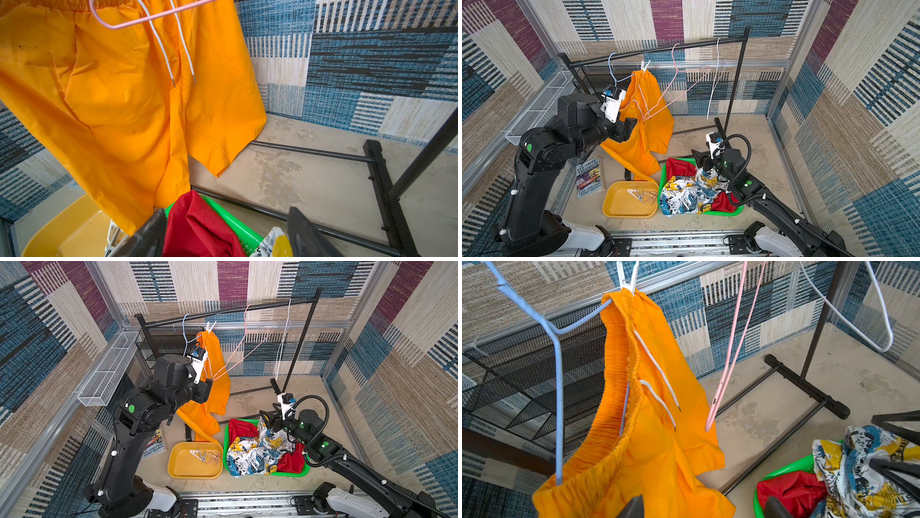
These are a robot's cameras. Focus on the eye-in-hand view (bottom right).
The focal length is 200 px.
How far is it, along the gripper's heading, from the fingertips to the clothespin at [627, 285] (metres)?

approx. 0.278 m

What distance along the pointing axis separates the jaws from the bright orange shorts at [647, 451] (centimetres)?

approx. 10.0 cm

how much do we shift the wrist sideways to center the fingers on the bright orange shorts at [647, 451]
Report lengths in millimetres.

66 mm to the left

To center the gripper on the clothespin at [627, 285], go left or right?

left

